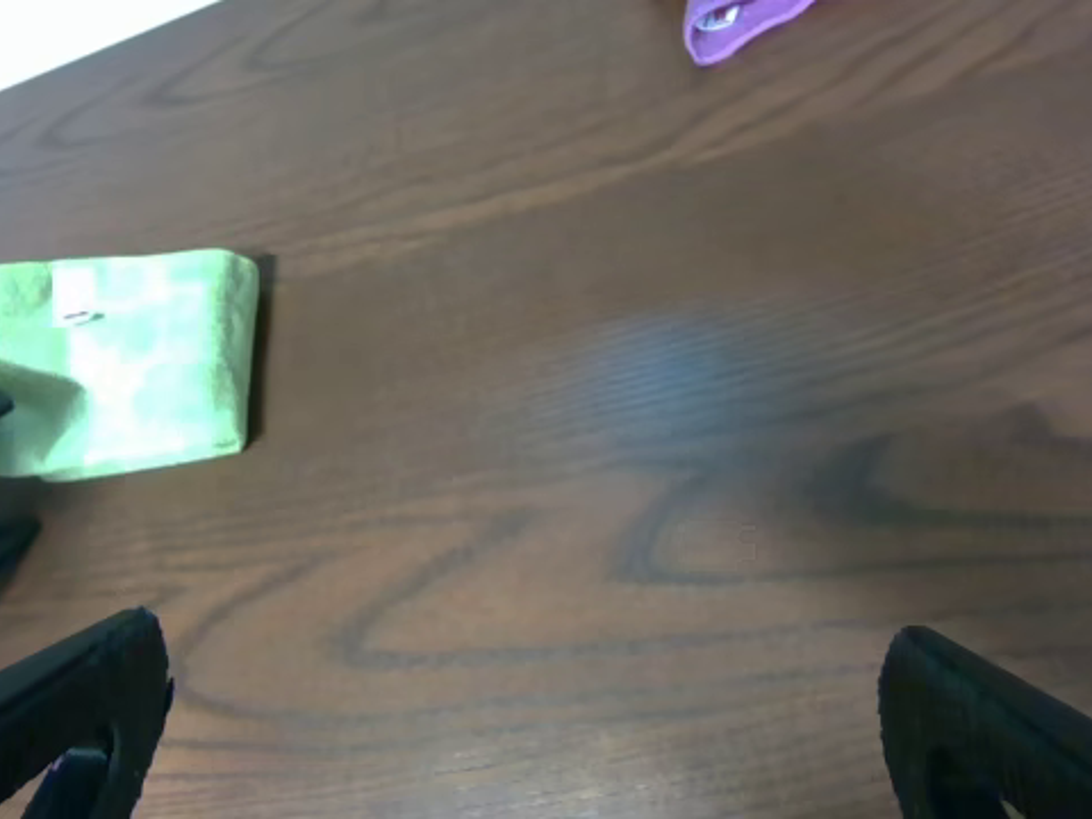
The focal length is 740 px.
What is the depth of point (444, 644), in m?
0.331
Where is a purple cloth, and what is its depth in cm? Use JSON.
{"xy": [715, 48], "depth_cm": 43.1}
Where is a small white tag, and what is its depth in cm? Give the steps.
Location: (73, 280)
Edges: (77, 267), (77, 324)
Apparent size = 324 - 267 = 57 px
True size ≈ 3.4 cm
Depth = focal length × true size / apparent size = 740 × 3.4 / 57 = 44.1 cm
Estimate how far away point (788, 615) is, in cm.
29.4
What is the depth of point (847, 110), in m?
0.392
